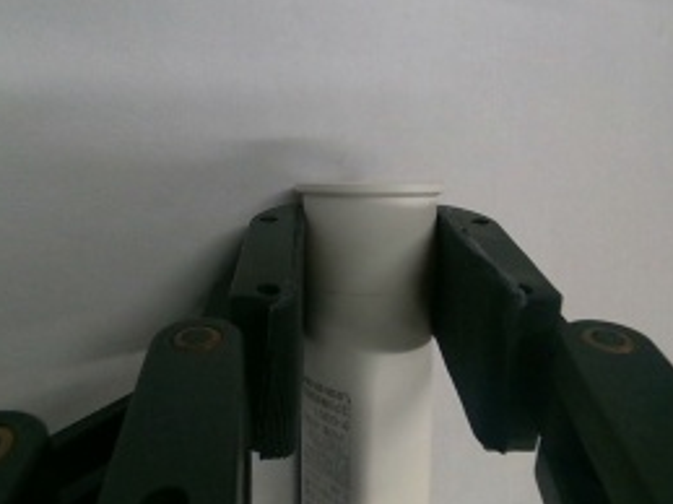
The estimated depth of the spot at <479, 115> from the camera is 141 mm.
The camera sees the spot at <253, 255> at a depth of 83 mm.
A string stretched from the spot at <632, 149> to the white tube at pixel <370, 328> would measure 143 mm.
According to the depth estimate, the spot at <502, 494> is 164 mm from the camera.
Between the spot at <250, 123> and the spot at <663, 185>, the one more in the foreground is the spot at <250, 123>.
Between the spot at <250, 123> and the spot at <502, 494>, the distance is 129 mm.
